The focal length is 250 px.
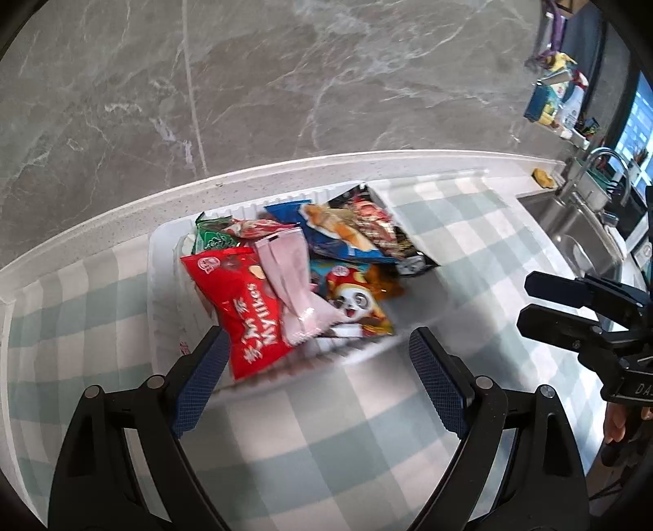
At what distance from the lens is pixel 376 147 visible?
0.371 meters

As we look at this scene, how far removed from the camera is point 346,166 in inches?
14.15

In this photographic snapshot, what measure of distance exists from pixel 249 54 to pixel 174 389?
0.959ft

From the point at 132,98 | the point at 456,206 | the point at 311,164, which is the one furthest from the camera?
the point at 456,206

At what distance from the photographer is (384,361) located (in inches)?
9.78

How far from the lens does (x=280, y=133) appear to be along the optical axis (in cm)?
29.2

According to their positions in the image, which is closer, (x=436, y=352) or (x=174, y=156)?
(x=436, y=352)

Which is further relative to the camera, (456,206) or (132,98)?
(456,206)

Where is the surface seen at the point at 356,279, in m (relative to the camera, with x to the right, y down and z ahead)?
(0.037, 0.013, 0.235)

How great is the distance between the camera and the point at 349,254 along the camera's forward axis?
241 millimetres

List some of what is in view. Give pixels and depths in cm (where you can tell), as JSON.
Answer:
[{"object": "blue packet", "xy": [339, 237], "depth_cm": 24.7}, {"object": "red packet", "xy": [241, 311], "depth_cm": 20.5}, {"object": "sink", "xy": [571, 229]}, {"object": "green packet", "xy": [214, 237], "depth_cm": 25.7}, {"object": "white tray", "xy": [163, 262], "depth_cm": 26.7}, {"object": "panda packet", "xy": [359, 304], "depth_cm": 22.6}]

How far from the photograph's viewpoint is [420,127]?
14.38 inches

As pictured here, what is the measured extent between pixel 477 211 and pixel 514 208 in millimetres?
163

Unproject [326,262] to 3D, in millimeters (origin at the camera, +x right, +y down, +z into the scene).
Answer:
(9, -3, 242)

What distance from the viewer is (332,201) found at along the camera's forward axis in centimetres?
36.2

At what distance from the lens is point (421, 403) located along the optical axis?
0.714 feet

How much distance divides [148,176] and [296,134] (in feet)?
0.649

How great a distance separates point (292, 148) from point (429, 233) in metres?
0.241
